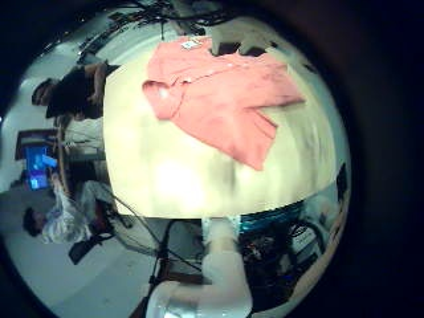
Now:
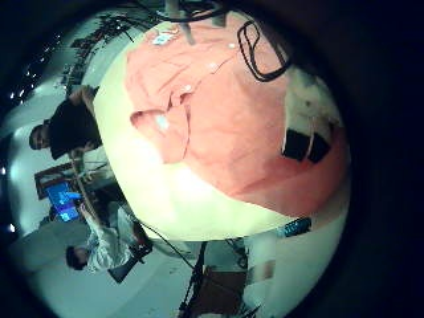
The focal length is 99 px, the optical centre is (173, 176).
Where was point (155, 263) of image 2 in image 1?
[113, 252]
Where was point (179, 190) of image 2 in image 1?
[160, 168]
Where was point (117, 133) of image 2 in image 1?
[121, 111]
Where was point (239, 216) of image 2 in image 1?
[200, 197]
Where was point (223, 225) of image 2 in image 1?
[187, 204]
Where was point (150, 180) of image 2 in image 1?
[138, 156]
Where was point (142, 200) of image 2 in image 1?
[124, 173]
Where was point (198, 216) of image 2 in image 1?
[169, 193]
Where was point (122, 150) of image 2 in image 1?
[121, 126]
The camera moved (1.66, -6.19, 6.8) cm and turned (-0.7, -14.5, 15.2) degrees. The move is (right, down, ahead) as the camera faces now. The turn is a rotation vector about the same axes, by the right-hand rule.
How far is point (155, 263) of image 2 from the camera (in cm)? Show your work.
Same point in image 1: (113, 252)
Lens distortion: too large to triangulate
Depth by eye ≈ 150.7 cm
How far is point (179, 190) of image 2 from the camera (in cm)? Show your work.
Same point in image 1: (160, 168)
Lens distortion: small
With the camera's turn undone = (160, 168) rotated by (0.7, 14.5, -15.2) degrees = (183, 167)
Shift in y = 167 - 190 = -23 px
Pixels from centre = 167 - 176 = -9 px
Depth = (focal length × move down - pixels from centre × move ahead) / shift = (99 × (-6.19) - (-9) × 6.8) / (-23) = (-612.81 - (-61.2)) / (-23) = -551.61 / (-23) = 24.0 cm
